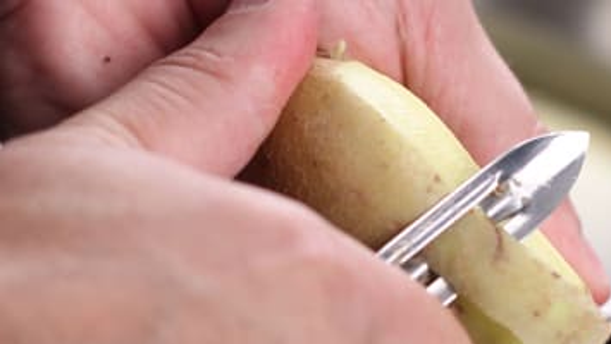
sensor-to-peeled potato at pixel <487, 269> distance (cm) = 42.3
camera depth of the vegetable peeler (cm) = 42.8
estimated 3D distance, the peeled potato at pixel <487, 269> to the vegetable peeler at pixel <498, 198> (cm) = 1.5
